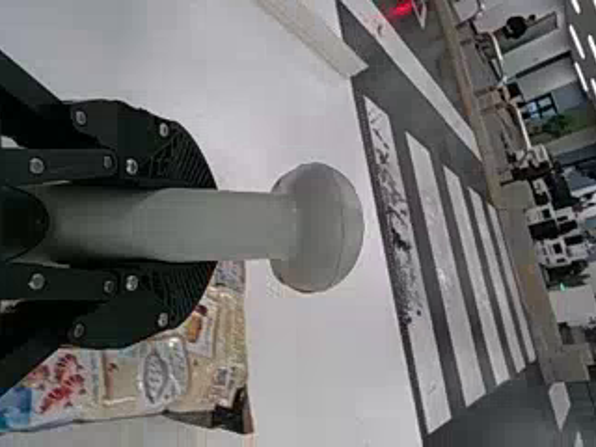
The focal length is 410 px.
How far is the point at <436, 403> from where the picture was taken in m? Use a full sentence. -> Measured from the camera, the point at <436, 403> is 2.41 metres away.
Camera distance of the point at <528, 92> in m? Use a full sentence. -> From where the picture was taken, the point at <528, 92> is about 13.51 metres away.
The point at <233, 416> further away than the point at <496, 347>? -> no
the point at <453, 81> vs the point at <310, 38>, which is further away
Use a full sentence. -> Of the two, the point at <453, 81> and the point at <310, 38>, the farther is the point at <453, 81>.
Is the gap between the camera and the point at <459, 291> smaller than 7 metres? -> yes
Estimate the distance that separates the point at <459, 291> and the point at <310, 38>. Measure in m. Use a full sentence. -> The segment joining the point at <459, 291> and the point at <310, 38> has a length of 3.19 metres.
